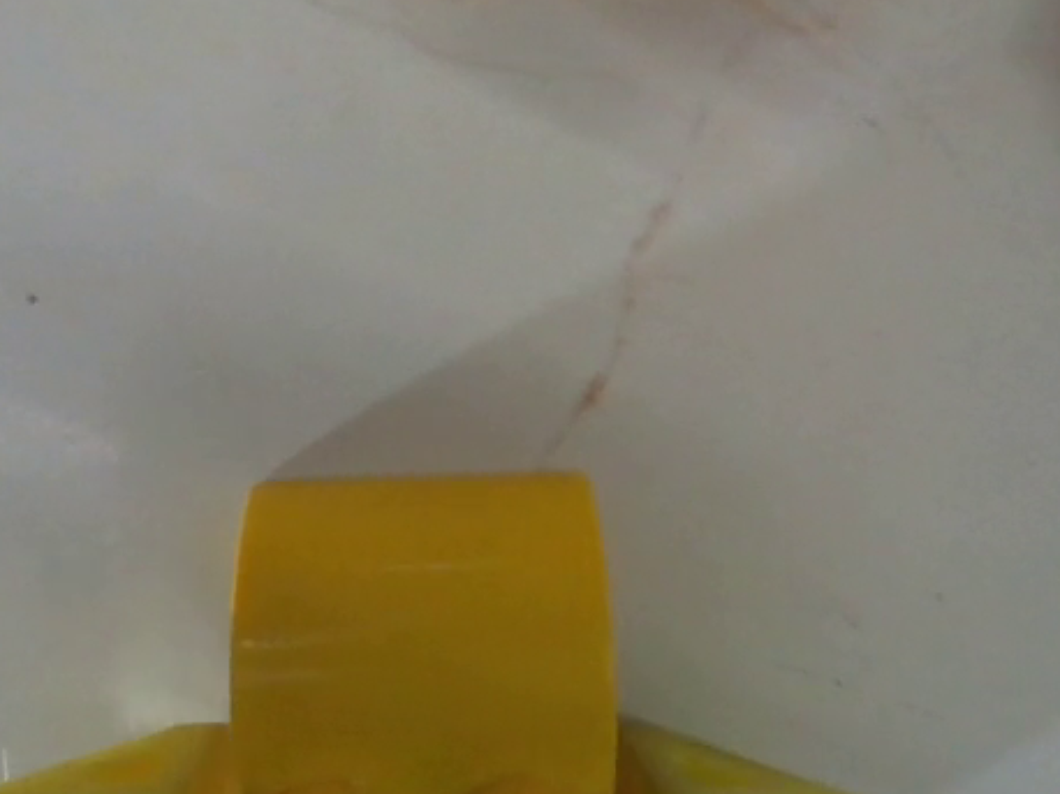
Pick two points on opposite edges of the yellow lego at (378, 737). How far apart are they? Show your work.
Actual span ~ 3.1 cm
Endpoints: (234, 737), (614, 737)
Apparent span = 614 - 234 = 380 px
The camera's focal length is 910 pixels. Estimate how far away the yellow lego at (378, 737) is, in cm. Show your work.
Distance = focal length * actual span / apparent span = 910 * 3.1 / 380 = 7.4 cm
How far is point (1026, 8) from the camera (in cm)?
7.1
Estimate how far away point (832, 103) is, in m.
0.074
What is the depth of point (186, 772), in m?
0.079
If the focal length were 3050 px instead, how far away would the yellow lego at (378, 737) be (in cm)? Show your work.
Distance = focal length * actual span / apparent span = 3050 * 3.1 / 380 = 24.9 cm
